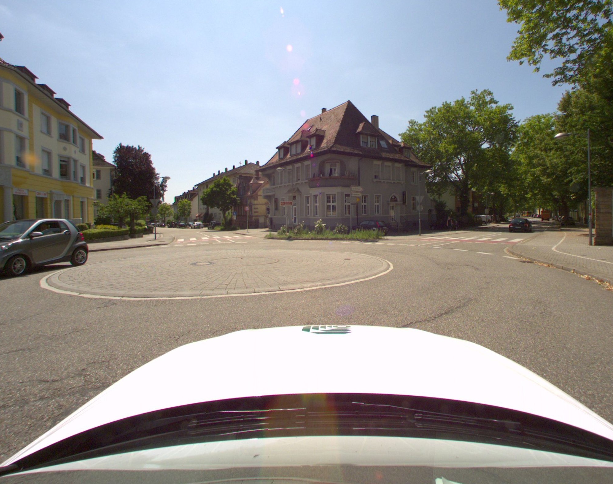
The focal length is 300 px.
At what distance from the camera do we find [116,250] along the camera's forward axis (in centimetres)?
1654

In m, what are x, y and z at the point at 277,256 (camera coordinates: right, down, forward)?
(-1.10, 0.55, 11.98)

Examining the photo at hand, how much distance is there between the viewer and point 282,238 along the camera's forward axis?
23025mm

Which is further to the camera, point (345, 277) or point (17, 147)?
point (17, 147)

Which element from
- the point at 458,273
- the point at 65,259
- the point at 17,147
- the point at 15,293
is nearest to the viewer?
the point at 15,293

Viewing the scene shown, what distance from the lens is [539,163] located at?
2196 cm

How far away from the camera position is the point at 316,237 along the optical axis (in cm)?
2160

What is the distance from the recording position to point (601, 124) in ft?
47.0

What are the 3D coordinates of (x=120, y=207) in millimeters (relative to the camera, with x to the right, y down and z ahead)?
(-19122, -3633, 31823)

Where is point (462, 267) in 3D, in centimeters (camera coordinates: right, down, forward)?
(464, 75, 868)

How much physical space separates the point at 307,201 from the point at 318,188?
4.08 m

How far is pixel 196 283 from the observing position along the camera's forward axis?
21.8 feet

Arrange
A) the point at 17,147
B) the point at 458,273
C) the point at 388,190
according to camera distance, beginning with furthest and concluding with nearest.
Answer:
1. the point at 388,190
2. the point at 17,147
3. the point at 458,273

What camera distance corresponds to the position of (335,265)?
9.11 m

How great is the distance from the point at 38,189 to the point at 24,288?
23153 millimetres

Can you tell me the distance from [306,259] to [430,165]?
40.9 m

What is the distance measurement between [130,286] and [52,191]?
88.5 ft

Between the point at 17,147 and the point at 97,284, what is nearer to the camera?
the point at 97,284

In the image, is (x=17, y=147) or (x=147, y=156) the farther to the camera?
(x=147, y=156)

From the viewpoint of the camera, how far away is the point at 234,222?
2236 inches

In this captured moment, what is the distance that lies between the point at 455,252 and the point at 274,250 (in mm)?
8411

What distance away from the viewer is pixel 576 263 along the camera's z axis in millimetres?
8753

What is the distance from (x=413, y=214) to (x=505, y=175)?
1184 centimetres
